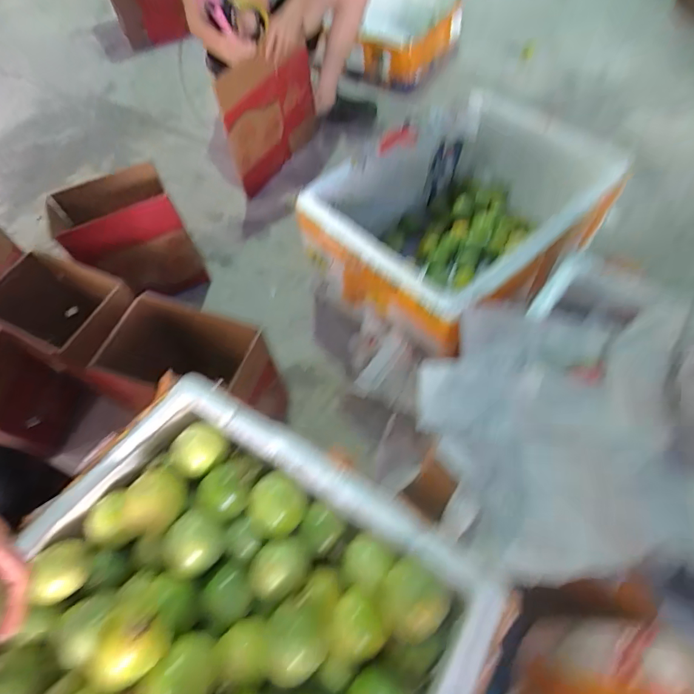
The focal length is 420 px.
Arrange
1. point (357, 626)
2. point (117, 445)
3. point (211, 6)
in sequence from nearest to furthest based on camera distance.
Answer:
point (357, 626)
point (117, 445)
point (211, 6)

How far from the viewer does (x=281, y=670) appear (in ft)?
1.29

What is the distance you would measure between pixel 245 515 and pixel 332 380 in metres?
0.51

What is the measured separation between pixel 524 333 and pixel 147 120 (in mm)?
1703

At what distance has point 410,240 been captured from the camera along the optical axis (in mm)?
1228

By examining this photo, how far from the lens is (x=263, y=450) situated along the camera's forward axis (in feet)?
1.59

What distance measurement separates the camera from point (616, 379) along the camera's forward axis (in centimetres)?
56.1

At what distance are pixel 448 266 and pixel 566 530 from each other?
779 mm

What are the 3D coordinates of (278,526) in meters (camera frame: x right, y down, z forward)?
(-0.074, 0.194, 0.454)

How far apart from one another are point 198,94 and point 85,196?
88.5cm

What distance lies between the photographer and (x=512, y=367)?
62.6 cm

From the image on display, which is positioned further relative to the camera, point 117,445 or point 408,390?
point 408,390

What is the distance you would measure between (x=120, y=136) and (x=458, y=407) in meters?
1.73

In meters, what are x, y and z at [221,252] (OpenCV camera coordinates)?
(-0.379, -0.286, 1.259)

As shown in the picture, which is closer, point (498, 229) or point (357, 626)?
point (357, 626)

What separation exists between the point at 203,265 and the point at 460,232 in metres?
0.71

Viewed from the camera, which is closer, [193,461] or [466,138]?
[193,461]

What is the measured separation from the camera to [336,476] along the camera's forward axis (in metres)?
0.46

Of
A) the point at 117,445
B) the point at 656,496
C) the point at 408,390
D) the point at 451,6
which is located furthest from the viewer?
the point at 451,6

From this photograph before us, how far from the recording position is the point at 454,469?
54.6cm

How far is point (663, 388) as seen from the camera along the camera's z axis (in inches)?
20.22

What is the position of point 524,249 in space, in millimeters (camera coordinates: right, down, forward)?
(318, -175, 751)

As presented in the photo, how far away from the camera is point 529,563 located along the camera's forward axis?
45.1 cm
